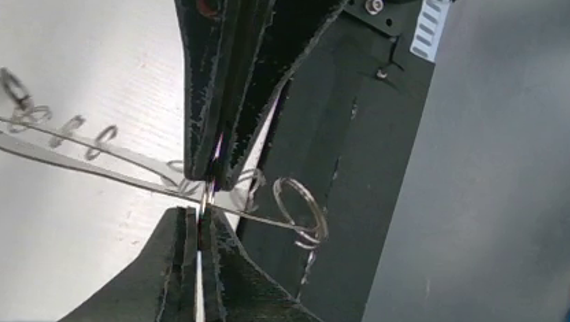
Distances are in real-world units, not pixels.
The distance separating the spot at (23, 261) and the spot at (162, 270) is roughly 296 millimetres.
distance from the spot at (30, 119) to the spot at (515, 296) is roughly 464 millimetres
The spot at (515, 296) lies at roughly 588 millimetres from the camera.
